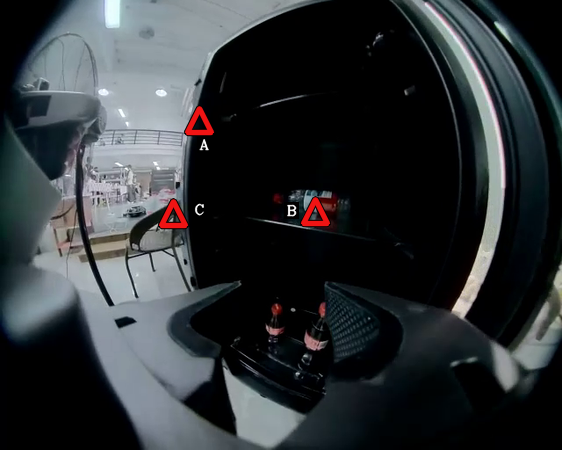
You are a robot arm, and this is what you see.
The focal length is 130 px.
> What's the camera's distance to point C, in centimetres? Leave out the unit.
65.8
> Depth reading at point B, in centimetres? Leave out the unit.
35.7
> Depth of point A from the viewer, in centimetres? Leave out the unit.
17.8
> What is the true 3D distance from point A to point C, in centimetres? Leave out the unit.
71.4
